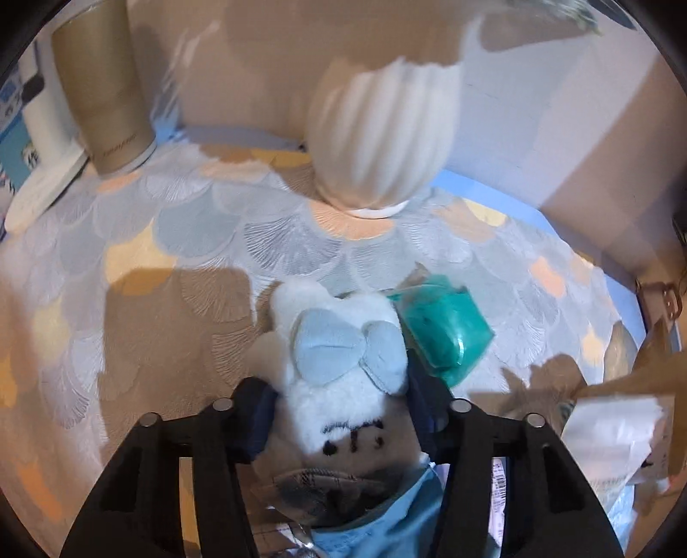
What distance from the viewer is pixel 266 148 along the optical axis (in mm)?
199

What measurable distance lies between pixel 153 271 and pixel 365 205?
14.1 centimetres

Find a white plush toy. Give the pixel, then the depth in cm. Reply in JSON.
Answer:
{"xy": [339, 386], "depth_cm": 9.3}

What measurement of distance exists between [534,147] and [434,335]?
0.231m

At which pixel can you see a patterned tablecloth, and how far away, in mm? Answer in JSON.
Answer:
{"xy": [171, 241], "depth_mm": 140}

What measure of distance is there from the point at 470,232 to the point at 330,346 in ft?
0.525

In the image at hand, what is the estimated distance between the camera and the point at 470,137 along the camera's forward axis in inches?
7.84

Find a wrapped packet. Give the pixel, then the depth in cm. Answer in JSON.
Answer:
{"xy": [444, 333], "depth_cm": 11.9}

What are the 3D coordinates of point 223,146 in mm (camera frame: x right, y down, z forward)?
(-105, -125, 195)

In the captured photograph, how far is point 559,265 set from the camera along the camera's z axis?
20.9 centimetres

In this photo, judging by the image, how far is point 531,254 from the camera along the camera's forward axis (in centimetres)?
20.2

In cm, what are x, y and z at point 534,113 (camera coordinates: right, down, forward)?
(17.8, -15.9, 15.3)

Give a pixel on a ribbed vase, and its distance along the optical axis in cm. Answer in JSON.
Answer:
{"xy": [378, 137], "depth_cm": 11.5}

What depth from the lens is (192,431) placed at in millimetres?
65

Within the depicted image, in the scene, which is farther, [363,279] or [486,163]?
[486,163]

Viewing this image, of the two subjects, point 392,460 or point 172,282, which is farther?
point 172,282

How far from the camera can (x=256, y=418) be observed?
73 millimetres

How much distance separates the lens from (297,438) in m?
0.083

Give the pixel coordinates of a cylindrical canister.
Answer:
(103, 86)

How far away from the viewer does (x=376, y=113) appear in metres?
0.106

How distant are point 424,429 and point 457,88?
0.517 feet

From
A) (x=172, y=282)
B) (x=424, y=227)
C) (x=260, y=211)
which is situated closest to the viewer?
(x=172, y=282)
